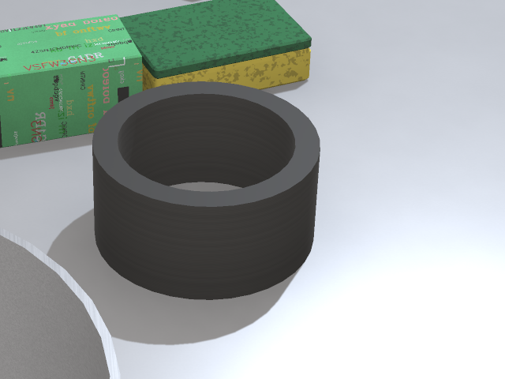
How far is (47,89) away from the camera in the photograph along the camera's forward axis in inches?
28.96

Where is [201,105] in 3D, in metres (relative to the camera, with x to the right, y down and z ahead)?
(-0.023, -0.038, 0.705)

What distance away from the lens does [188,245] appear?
2.106 feet

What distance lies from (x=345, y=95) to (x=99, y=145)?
17.6 centimetres

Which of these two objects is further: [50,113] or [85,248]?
[50,113]

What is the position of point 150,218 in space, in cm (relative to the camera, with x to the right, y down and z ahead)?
(-4.2, 1.2, 64.0)

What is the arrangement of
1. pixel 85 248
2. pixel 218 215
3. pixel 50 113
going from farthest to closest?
1. pixel 50 113
2. pixel 85 248
3. pixel 218 215

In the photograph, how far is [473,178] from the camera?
739mm

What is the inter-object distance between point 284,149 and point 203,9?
0.483ft

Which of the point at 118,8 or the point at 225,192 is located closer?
the point at 225,192

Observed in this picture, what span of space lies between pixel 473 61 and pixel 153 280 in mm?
256

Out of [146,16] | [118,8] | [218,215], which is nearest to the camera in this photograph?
[218,215]

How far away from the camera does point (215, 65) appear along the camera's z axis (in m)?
0.774

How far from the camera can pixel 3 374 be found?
532mm

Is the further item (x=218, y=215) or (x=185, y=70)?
(x=185, y=70)

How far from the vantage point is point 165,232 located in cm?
64.1

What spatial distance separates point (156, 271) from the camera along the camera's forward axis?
0.654 meters

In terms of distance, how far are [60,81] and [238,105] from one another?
0.300 ft

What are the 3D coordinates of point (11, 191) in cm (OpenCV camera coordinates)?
(-11.0, 0.1, 71.7)

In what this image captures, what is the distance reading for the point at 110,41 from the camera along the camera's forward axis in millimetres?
753

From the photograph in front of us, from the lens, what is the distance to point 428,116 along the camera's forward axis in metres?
0.783

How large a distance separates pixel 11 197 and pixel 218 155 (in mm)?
96

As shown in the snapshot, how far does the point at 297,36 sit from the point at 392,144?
78mm
